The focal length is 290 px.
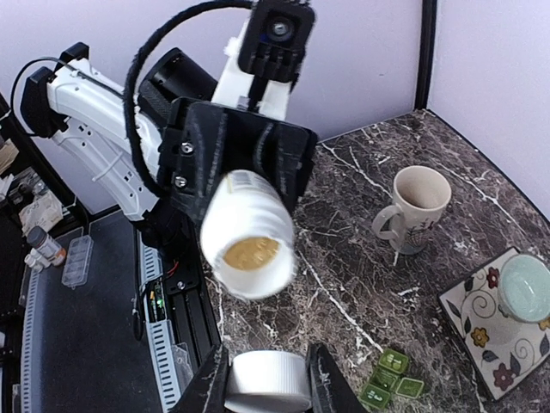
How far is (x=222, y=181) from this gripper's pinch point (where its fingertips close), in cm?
7.0

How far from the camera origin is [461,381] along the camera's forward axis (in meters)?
0.32

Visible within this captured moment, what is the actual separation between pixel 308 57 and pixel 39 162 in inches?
25.56

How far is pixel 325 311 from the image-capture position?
0.45 meters

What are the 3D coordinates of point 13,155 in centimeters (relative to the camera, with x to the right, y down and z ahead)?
(-97.9, -19.9, 83.1)

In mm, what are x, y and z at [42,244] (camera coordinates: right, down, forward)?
(-526, 88, 548)

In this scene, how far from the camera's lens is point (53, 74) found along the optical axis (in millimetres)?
263

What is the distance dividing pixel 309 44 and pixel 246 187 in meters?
0.60

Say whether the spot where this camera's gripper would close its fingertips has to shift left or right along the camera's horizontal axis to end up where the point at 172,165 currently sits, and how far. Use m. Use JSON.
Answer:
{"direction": "left", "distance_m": 0.061}

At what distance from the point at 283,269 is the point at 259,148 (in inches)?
3.18

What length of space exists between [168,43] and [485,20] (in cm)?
68.3

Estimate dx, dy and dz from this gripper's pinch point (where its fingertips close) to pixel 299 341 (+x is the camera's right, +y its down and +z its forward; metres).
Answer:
(0.050, 0.156, 0.330)

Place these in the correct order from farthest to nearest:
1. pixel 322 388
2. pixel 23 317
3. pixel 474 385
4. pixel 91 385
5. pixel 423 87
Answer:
pixel 423 87 > pixel 23 317 > pixel 91 385 > pixel 474 385 > pixel 322 388

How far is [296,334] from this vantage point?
1.418 feet

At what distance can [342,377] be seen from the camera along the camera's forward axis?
0.230ft

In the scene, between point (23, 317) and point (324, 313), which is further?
point (23, 317)

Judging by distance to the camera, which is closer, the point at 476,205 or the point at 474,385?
the point at 474,385

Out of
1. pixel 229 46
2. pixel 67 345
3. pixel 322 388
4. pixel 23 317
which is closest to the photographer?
pixel 322 388

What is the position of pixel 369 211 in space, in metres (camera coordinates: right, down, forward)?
(0.203, 0.008, 0.557)

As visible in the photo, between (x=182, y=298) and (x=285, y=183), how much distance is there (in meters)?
0.44

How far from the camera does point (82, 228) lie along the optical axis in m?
0.67

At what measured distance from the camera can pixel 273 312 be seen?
46.3cm

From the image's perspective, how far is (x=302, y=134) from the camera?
0.17 metres

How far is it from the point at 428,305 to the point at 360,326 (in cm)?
12.0

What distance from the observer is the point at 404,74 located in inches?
27.80

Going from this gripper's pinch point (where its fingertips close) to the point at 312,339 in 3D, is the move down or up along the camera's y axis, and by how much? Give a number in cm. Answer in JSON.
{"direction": "down", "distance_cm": 15.3}
